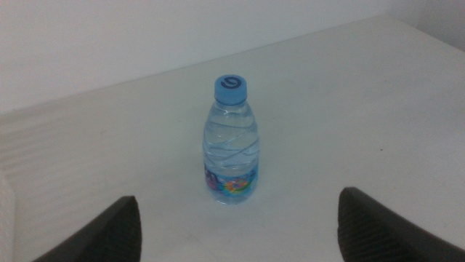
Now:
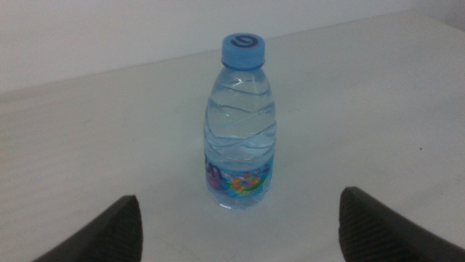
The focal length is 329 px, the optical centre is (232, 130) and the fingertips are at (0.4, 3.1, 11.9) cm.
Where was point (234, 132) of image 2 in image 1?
[226, 149]
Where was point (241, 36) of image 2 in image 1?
[229, 77]
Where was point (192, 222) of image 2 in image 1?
[196, 216]
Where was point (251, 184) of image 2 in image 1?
[241, 186]
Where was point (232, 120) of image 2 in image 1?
[223, 140]
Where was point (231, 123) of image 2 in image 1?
[223, 142]
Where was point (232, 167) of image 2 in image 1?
[226, 173]
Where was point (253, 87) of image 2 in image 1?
[239, 116]
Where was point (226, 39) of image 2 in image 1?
[217, 81]
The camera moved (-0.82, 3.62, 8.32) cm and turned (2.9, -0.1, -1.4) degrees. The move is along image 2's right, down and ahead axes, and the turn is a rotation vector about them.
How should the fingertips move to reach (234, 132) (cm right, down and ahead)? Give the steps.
In image 1: (226, 149)
Lens distortion: small
Without the rotation = (226, 149) rotated by (-2.9, 0.1, 1.4) degrees = (226, 166)
Disparity in y = 166 - 132 = 34 px
Pixels from centre = 166 - 130 = 36 px
Depth = (focal length * move down - pixels from centre * move ahead) / disparity = (329 * 3.62 - 36 * 8.32) / 34 = (1190.98 - 299.52) / 34 = 891.46 / 34 = 26.2 cm
Right of the camera = (x - centre x) * depth / focal length = (234 - 232) * 26.2 / 329 = 0.2 cm
Down from the camera = (y - centre y) * depth / focal length = (132 - 130) * 26.2 / 329 = 0.2 cm
Offset = (right, down, depth) - fingertips = (0.2, 0.2, 26.2) - (0.4, 3.1, 11.9) = (-0.2, -2.9, 14.3) cm
Is that point where the fingertips would close? no
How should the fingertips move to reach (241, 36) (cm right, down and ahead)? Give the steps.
In image 1: (229, 77)
Lens distortion: small
Without the rotation = (229, 77) rotated by (-2.9, 0.1, 1.4) degrees = (231, 94)
Disparity in y = 94 - 36 = 58 px
Pixels from centre = 94 - 130 = -36 px
Depth = (focal length * move down - pixels from centre * move ahead) / disparity = (329 * 3.62 - (-36) * 8.32) / 58 = (1190.98 - (-299.52)) / 58 = 1490.5 / 58 = 25.7 cm
Right of the camera = (x - centre x) * depth / focal length = (241 - 232) * 25.7 / 329 = 0.7 cm
Down from the camera = (y - centre y) * depth / focal length = (36 - 130) * 25.7 / 329 = -7.3 cm
Offset = (right, down, depth) - fingertips = (0.7, -7.3, 25.7) - (0.4, 3.1, 11.9) = (0.3, -10.4, 13.8) cm
Is that point where the fingertips would close? no
